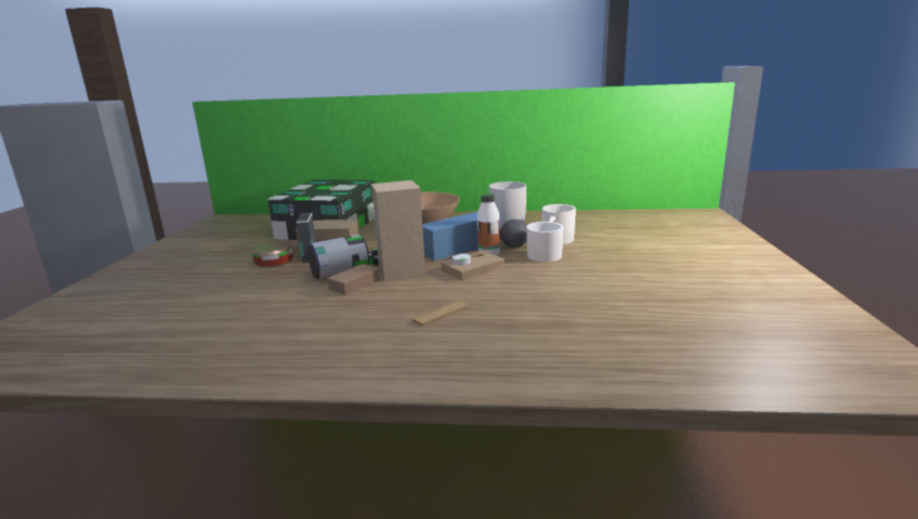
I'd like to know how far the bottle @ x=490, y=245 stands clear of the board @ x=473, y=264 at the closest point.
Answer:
0.7 inches
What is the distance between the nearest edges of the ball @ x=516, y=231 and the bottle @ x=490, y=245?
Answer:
0.5 inches
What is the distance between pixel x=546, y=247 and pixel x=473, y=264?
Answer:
6.4 inches
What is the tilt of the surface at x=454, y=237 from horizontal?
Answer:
90°
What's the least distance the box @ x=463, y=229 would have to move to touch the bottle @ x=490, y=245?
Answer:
0.4 inches
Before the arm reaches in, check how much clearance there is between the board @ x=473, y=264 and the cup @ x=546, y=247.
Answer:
2.9 inches
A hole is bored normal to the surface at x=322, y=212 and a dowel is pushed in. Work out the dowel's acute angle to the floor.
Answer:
0°
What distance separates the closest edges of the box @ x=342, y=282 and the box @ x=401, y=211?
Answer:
0.3 inches
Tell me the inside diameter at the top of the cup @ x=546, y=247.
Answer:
2.7 inches
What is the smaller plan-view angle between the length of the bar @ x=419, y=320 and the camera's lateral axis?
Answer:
42°
